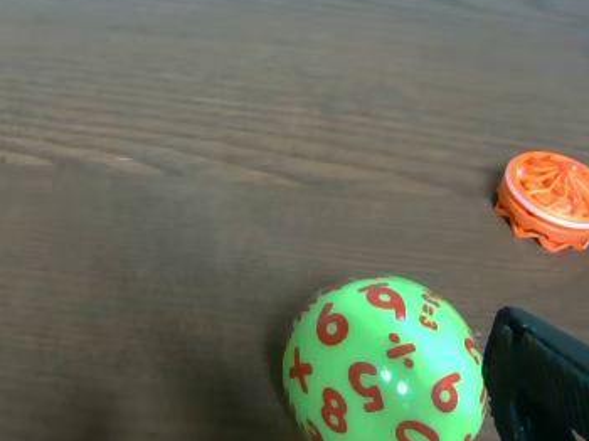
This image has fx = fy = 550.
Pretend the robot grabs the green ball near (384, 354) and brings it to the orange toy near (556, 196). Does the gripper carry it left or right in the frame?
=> Right.
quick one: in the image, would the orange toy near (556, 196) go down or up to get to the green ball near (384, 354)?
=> Down.
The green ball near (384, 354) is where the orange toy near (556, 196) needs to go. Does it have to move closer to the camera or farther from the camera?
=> Closer.
